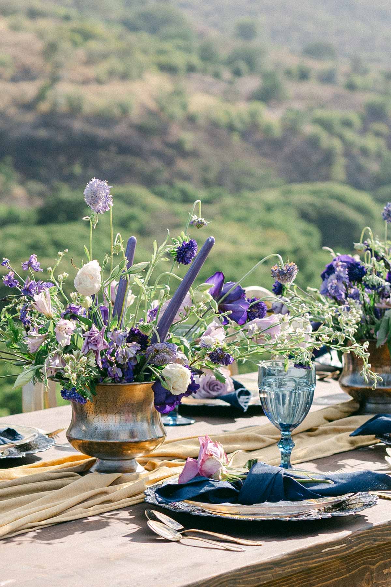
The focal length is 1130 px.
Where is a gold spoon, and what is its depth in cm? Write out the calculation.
Position in the image: (180, 527)
Edges: (146, 514), (259, 546)
Apparent size = sqrt((259 - 146)**2 + (546 - 514)**2) = 117 px
Actual size ~ 16.7 cm
Distance = focal length * actual size / apparent size = 1130 * 16.7 / 117 = 161.3 cm
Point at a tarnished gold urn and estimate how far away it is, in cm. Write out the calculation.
Position in the image: (116, 427)
Edges: (80, 451), (153, 401)
Apparent size = sqrt((153 - 80)**2 + (451 - 401)**2) = 88 px
Actual size ~ 13.7 cm
Distance = focal length * actual size / apparent size = 1130 * 13.7 / 88 = 175.9 cm
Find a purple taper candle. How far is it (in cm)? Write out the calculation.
Position in the image: (182, 290)
Edges: (153, 343), (211, 236)
Apparent size = sqrt((211 - 153)**2 + (343 - 236)**2) = 122 px
Actual size ~ 19.3 cm
Distance = focal length * actual size / apparent size = 1130 * 19.3 / 122 = 178.8 cm
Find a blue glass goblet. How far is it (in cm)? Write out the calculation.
Position in the image: (286, 399)
Edges: (283, 361), (287, 468)
Apparent size = sqrt((287 - 283)**2 + (468 - 361)**2) = 107 px
Actual size ~ 16.9 cm
Distance = focal length * actual size / apparent size = 1130 * 16.9 / 107 = 178.5 cm
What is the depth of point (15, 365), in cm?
175.9
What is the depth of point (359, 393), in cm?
222.5
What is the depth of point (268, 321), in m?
1.836
